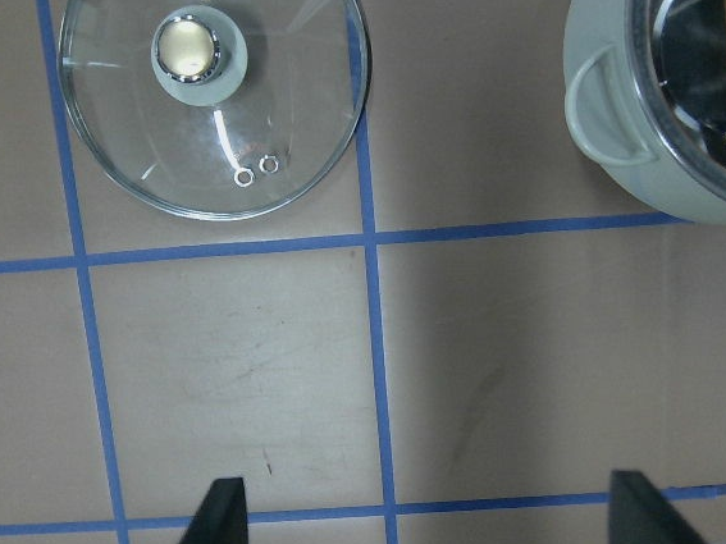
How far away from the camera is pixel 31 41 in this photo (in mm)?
470

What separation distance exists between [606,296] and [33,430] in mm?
501

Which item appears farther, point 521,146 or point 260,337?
point 260,337

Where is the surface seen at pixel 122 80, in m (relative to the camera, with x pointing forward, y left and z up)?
(0.471, 0.189, 0.151)

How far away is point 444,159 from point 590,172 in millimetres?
116

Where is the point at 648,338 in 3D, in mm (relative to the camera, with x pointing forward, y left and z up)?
(482, -235, -55)

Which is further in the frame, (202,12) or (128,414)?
(128,414)

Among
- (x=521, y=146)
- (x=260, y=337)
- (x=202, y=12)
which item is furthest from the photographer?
(x=260, y=337)

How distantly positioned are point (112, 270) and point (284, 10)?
0.25m

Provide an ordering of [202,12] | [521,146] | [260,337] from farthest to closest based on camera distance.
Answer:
[260,337] → [521,146] → [202,12]

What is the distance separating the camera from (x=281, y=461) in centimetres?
51.5

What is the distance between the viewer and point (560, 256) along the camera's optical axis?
0.47m

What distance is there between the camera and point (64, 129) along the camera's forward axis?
18.91 inches

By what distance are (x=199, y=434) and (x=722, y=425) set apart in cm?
44.6

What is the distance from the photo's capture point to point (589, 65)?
35.3cm

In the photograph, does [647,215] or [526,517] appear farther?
[526,517]

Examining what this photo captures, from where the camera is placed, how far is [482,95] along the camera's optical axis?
45.8 cm

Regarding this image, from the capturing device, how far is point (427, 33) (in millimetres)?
453

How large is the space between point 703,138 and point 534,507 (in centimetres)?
32.8

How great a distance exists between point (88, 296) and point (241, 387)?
0.484 ft

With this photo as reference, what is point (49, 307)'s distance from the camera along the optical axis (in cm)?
50.4

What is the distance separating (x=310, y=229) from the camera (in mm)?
482

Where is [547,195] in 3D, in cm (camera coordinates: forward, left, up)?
(46.8, -14.7, 6.1)
